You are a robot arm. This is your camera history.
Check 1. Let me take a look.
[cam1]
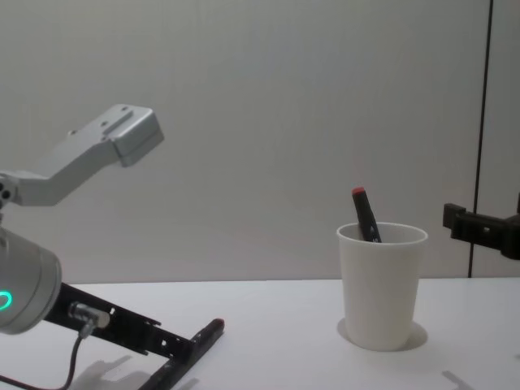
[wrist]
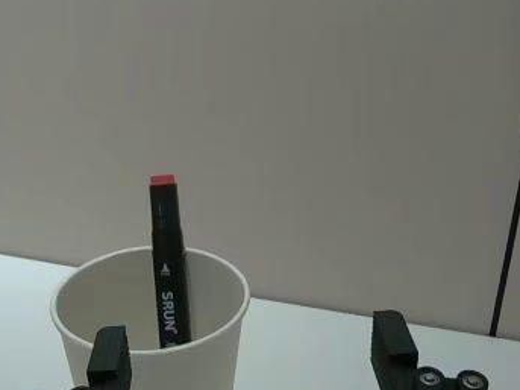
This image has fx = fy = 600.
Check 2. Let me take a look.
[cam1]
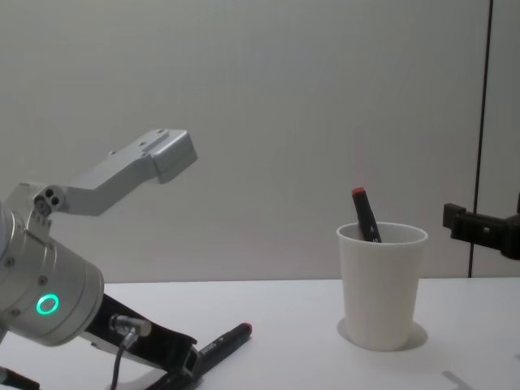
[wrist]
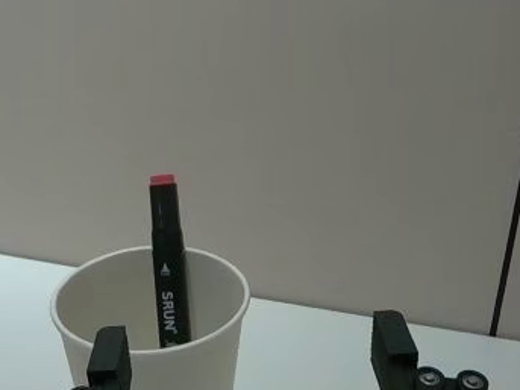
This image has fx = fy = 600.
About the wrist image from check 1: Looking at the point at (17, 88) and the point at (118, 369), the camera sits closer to the point at (118, 369).
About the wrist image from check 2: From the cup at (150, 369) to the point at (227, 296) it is 67 millimetres.
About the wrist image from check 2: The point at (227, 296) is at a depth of 287 millimetres.
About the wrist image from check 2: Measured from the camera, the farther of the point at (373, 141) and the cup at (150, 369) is the point at (373, 141).
